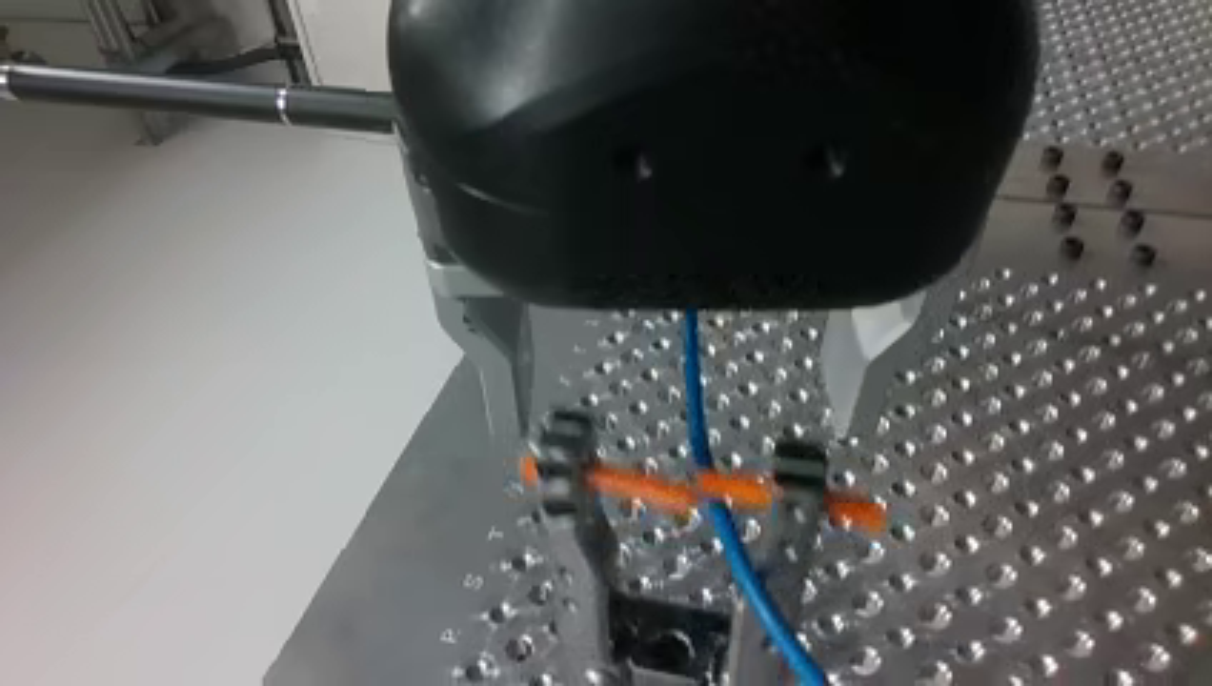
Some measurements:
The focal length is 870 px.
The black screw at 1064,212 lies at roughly 42.5 cm from the camera.
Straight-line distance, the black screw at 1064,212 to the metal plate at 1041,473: 17.9 cm.
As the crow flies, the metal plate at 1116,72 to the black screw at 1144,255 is 22.0 cm.
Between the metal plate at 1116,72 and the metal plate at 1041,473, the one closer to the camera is the metal plate at 1041,473.
